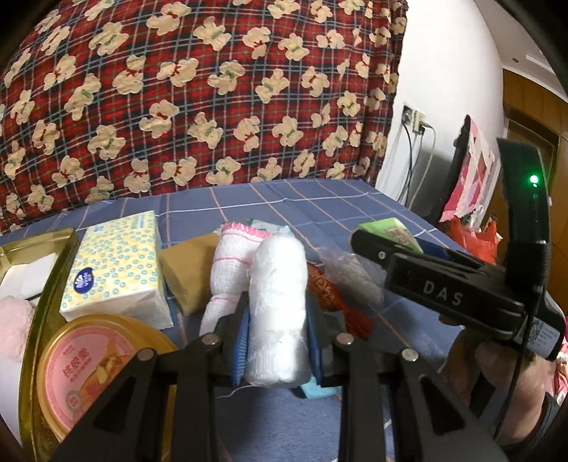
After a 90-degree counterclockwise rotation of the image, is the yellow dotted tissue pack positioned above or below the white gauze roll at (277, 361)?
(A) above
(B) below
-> (B) below
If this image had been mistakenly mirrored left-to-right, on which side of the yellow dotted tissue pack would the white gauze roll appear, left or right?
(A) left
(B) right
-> (A) left
